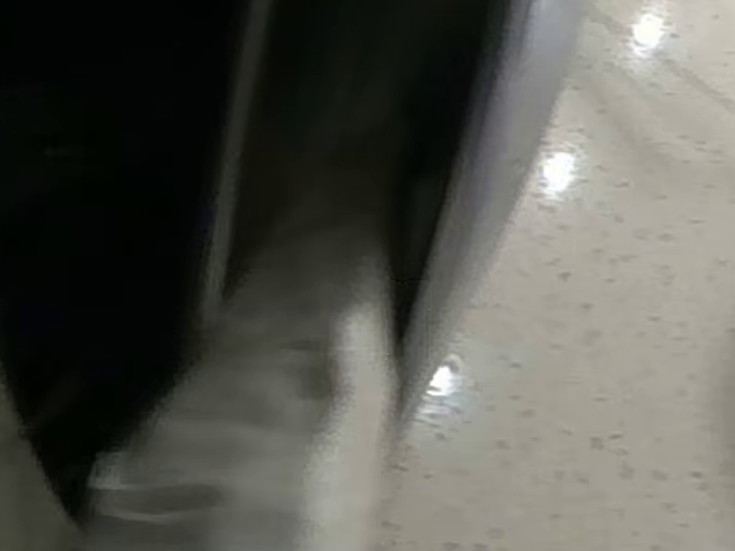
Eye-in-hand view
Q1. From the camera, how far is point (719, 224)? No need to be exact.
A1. I'd estimate 382 mm.

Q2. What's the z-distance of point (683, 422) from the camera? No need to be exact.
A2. 320 mm from the camera.

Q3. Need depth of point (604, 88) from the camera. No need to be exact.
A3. That's 420 mm.

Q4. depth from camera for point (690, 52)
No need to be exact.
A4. It's about 452 mm away.

